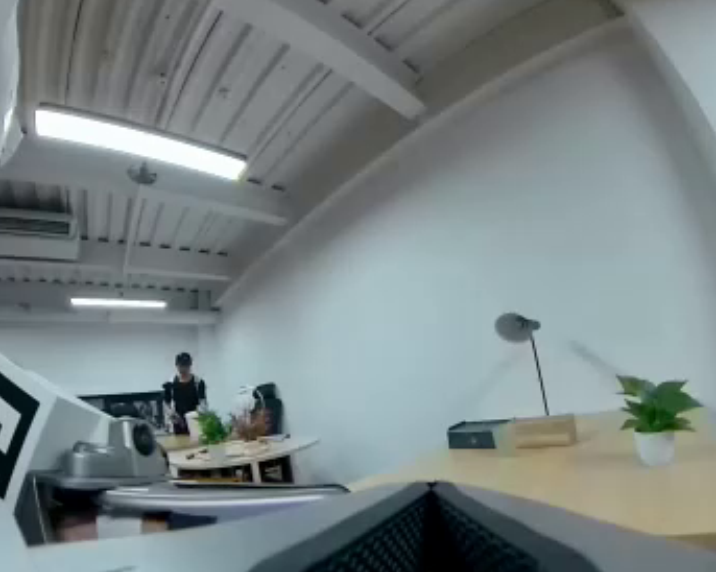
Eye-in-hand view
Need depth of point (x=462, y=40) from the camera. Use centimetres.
Roughly 166 cm from the viewpoint.
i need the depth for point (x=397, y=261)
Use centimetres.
Point (x=397, y=261) sits about 205 cm away.
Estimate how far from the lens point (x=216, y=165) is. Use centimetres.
177 cm.
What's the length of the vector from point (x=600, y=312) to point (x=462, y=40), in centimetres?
My estimate is 178 cm.
